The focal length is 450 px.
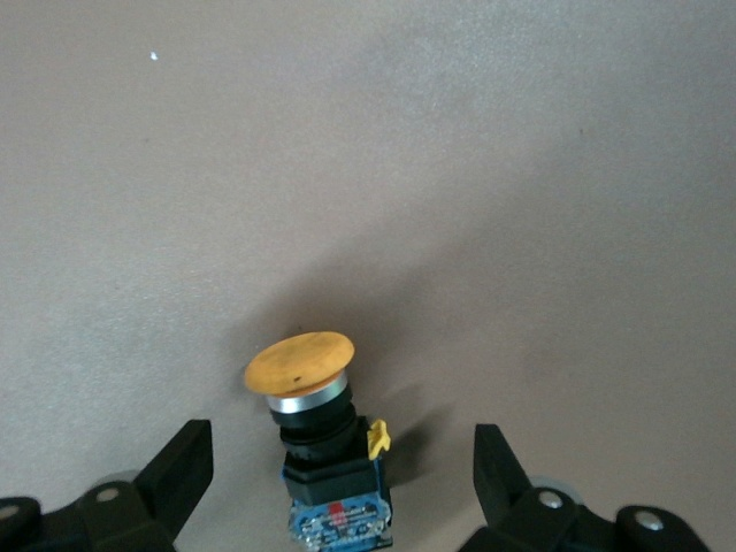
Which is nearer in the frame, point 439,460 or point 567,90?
point 567,90

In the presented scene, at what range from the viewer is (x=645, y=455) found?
0.19m

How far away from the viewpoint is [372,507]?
157 mm

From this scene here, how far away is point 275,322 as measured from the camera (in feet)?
0.56

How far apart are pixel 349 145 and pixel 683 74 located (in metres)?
0.12

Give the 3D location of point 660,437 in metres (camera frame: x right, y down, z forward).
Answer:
(0.122, 0.066, 0.186)

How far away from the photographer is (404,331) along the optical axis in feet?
0.57

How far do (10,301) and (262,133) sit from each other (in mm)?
115

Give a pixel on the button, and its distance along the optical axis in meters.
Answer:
(324,460), 0.154 meters

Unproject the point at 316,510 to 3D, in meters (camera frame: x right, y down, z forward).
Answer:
(-0.019, 0.080, 0.155)

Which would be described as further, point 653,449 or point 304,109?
point 653,449

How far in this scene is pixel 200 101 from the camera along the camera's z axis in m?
0.16

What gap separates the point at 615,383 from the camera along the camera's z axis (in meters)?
0.18

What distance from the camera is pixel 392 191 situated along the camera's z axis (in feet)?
0.54

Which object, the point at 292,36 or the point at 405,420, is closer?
the point at 292,36

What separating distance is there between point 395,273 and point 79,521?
0.385ft

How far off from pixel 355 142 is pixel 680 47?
121mm

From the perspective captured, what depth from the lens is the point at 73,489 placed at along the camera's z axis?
181 mm
